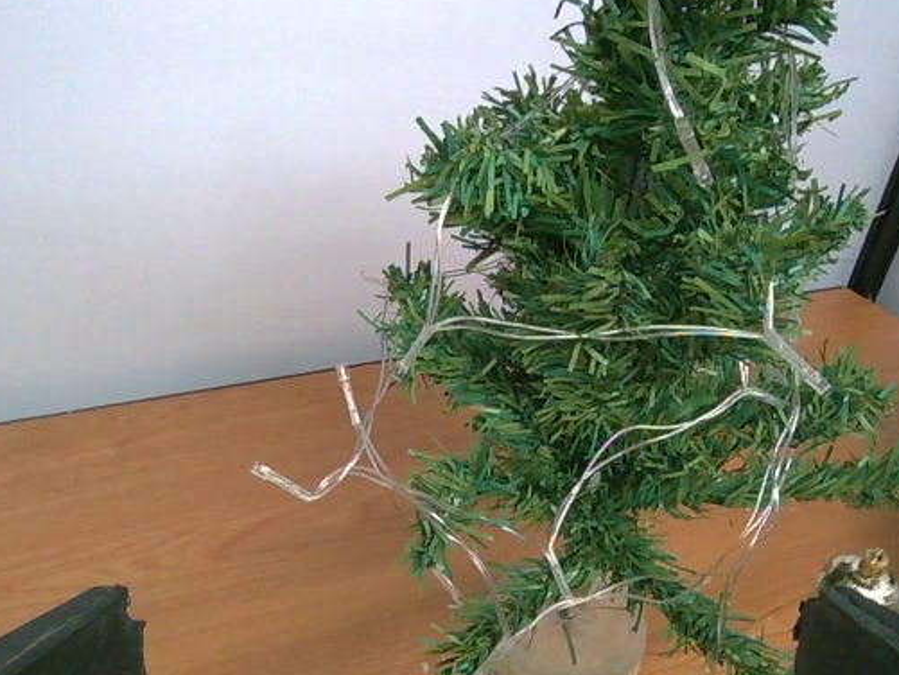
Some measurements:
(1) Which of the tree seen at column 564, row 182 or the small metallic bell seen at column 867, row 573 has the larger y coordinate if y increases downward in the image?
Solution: the small metallic bell
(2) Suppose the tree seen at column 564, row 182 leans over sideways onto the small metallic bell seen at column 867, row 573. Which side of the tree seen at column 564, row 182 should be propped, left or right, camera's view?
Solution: right
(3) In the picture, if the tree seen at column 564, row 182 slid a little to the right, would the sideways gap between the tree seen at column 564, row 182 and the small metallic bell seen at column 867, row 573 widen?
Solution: no
